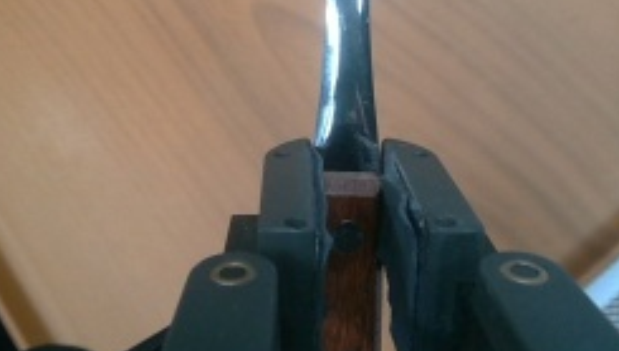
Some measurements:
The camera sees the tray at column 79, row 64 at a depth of nine inches.
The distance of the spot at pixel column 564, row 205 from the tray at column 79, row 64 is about eight inches.
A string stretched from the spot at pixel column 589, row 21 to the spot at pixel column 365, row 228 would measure six inches.
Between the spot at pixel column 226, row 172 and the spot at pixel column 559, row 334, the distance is six inches.
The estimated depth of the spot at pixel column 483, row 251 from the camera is three inches.
